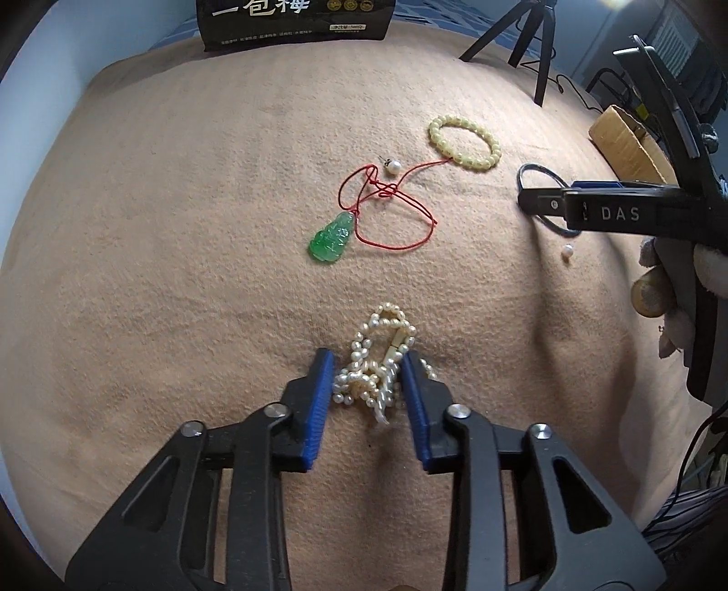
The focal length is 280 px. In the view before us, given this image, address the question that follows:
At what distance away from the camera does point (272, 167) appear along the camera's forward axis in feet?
0.49

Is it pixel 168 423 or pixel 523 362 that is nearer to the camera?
pixel 168 423

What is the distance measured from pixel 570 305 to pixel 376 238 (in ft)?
0.42

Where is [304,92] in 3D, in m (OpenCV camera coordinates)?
(-0.049, -0.158, 0.185)

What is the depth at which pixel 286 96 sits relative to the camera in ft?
0.59

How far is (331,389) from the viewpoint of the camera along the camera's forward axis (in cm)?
10.8

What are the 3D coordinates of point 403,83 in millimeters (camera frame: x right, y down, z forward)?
(36, -188, 208)

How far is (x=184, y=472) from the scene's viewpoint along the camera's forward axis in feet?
0.16

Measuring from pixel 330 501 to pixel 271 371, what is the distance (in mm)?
64

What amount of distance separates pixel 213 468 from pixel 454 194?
178 mm

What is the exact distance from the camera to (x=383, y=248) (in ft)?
0.46

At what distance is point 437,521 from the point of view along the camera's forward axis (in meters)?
0.09

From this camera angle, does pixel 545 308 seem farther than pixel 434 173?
No

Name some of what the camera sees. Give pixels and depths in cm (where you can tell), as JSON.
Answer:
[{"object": "red cord", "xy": [391, 214]}, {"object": "green jade pendant", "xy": [331, 239], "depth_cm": 13.6}]

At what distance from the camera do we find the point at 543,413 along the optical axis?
11.7cm

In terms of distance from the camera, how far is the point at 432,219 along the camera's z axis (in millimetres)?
149

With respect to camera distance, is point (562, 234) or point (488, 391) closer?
point (488, 391)

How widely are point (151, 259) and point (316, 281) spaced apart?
0.314 feet
